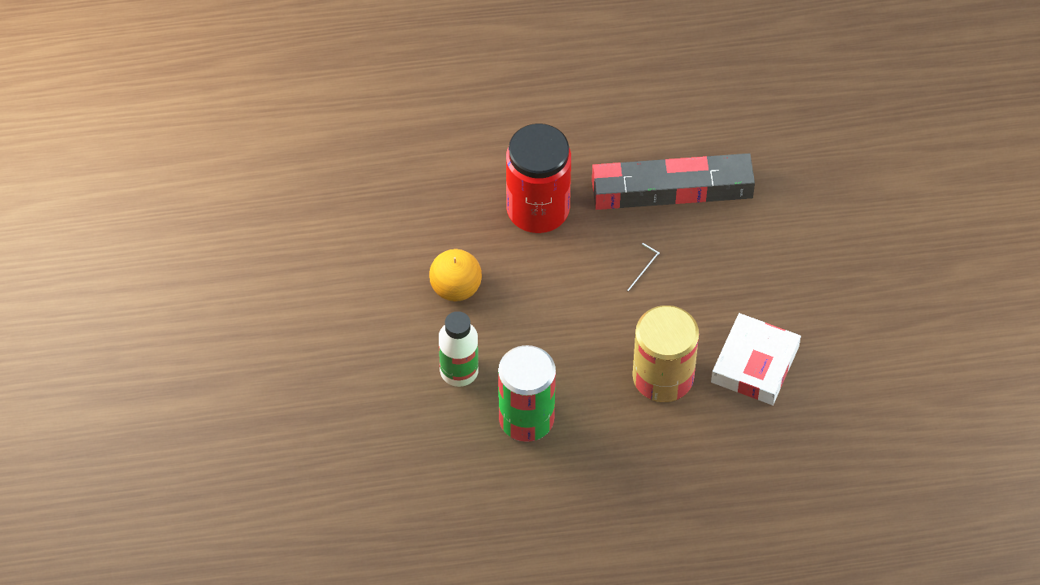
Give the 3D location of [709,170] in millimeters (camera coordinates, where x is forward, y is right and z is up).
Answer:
(3472, 236, 152)

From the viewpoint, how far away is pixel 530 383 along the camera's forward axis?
10.548 ft

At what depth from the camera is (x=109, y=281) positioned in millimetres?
3429

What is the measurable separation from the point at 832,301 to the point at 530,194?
1.286 feet

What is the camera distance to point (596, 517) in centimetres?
326.2

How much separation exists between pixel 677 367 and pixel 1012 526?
0.432 meters

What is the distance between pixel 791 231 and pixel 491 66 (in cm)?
45.1

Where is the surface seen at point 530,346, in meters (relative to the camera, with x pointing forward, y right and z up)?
(3.242, 0.012, -0.063)

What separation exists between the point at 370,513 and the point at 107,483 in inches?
12.29

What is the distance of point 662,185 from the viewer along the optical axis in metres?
3.460

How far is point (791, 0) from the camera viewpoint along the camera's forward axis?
3654 millimetres

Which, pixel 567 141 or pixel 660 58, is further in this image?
pixel 660 58

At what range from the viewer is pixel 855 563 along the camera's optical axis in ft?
10.604

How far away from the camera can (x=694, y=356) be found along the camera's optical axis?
3281 millimetres

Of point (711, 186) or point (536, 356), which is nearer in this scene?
point (536, 356)

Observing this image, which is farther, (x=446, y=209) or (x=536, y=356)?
(x=446, y=209)

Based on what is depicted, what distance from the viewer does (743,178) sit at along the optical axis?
11.372 feet
